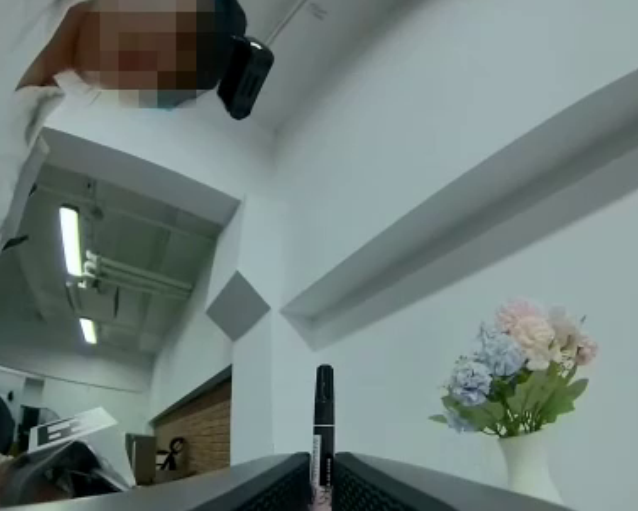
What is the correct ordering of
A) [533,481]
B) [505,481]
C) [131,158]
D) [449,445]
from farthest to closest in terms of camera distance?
[131,158], [449,445], [505,481], [533,481]

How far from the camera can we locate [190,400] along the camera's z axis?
194.7cm

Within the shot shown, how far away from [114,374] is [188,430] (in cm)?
312.3

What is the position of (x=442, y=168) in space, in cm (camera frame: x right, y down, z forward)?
(29.7, -22.5, 60.7)

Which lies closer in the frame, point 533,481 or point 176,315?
point 533,481

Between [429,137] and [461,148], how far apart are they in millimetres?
127

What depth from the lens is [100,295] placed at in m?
2.959

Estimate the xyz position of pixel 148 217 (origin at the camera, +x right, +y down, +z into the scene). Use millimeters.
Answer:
(-1739, -469, 2445)

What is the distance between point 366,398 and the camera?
663mm

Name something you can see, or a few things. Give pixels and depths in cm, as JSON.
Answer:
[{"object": "slim black pen", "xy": [324, 432], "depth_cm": 9.9}]

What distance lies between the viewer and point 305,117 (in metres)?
1.659

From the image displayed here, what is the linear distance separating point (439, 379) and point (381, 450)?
10.24 inches

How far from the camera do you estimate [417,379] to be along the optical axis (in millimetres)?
571

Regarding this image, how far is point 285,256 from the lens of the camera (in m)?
1.080

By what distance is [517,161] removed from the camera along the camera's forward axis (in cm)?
51.1

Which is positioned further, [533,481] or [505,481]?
[505,481]

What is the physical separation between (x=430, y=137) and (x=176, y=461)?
10.862ft

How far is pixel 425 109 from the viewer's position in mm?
753
